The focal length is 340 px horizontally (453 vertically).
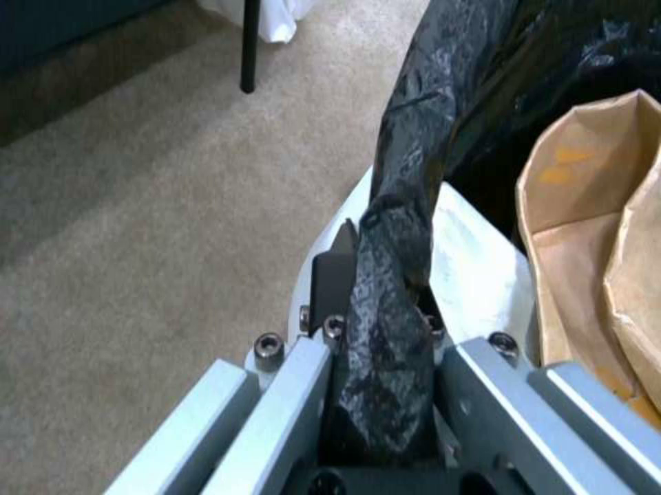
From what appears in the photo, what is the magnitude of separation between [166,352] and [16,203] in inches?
9.30

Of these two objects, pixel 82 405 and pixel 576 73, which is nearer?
pixel 576 73

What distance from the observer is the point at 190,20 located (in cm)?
61.2

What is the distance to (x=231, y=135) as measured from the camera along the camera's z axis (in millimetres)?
542

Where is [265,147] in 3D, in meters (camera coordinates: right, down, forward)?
(-0.103, -0.118, 0.551)

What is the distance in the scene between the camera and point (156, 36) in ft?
1.890

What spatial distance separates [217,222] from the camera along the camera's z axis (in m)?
0.480

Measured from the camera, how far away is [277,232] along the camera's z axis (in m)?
0.499

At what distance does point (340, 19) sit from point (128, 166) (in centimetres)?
48.9

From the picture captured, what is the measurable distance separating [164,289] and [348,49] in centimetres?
50.8

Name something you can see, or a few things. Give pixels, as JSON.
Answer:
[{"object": "paper bag", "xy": [591, 233]}]

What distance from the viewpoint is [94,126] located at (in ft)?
1.587

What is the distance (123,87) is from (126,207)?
0.167m

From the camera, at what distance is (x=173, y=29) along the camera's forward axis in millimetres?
592

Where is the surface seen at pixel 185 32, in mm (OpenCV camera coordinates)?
(-254, -281, 596)

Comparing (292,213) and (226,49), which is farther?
(226,49)

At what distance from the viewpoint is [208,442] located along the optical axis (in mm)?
65

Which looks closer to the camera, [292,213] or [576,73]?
[576,73]
